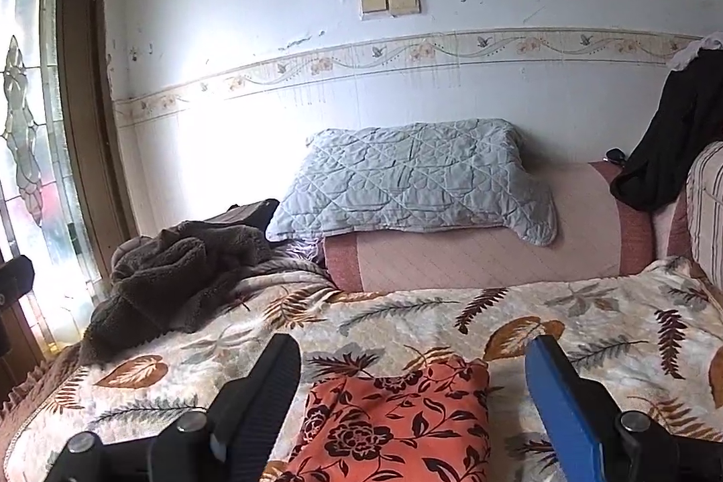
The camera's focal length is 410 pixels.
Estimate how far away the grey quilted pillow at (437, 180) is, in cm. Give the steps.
True size ≈ 59.4 cm
Endpoints: (295, 178), (543, 183)
Size in the image = √((543 − 295)² + (183 − 178)²) = 248 px
Distance = focal length × true size ÷ size in the image = 410 × 59.4 ÷ 248 = 98.2 cm
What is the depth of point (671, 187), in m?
0.84
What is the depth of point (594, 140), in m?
1.12
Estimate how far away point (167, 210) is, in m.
1.38
